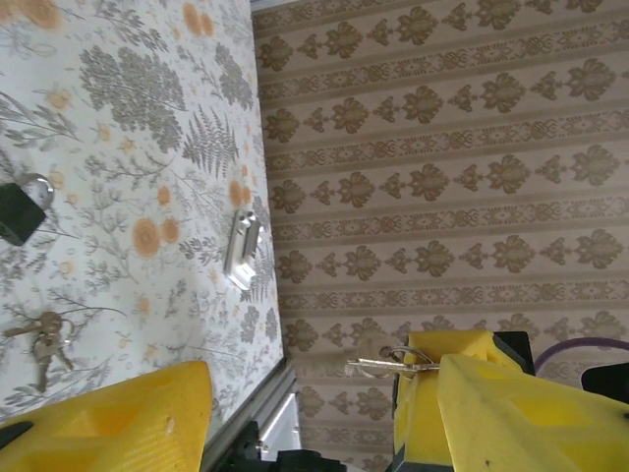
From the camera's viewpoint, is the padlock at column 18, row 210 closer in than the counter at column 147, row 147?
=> yes
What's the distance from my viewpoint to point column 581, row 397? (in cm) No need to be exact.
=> 7 centimeters
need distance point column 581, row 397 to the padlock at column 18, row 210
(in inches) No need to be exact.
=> 12 inches
